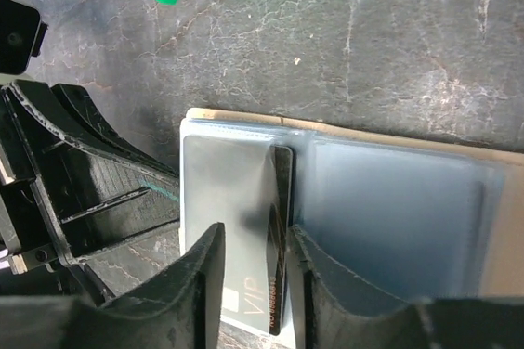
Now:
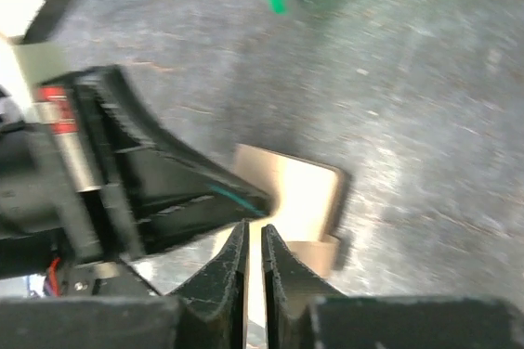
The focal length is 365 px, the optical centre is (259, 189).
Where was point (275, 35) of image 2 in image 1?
[193, 27]
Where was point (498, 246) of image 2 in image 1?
out of view
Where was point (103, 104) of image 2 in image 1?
moved
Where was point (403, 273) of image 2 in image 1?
hidden
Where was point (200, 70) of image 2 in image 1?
[134, 84]
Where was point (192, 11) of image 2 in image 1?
[115, 13]
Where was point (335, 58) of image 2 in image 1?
[261, 46]
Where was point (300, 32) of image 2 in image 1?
[217, 16]
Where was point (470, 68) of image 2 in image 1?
[444, 29]
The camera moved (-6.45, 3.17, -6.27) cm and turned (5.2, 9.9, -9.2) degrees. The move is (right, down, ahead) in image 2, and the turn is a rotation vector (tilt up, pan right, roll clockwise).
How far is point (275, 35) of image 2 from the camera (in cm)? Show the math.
In image 1: (193, 27)
Lens distortion: small
Corrected for the turn = (193, 27) rotated by (-5.2, -9.9, 9.2) degrees = (154, 46)
Shift in x = 154 − 275 = -121 px
Pixels from centre = 154 − 259 = -105 px
Depth = (focal length × move right − pixels from centre × move ahead) ÷ shift = (365 × (-6.45) − (-105) × (-6.27)) ÷ (-121) = (-2354.25 − 658.35) ÷ (-121) = -3012.6 ÷ (-121) = 24.9 cm
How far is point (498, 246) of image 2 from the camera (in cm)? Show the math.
In image 1: out of view, so can't triangulate
Estimated depth ≈ 17.3 cm
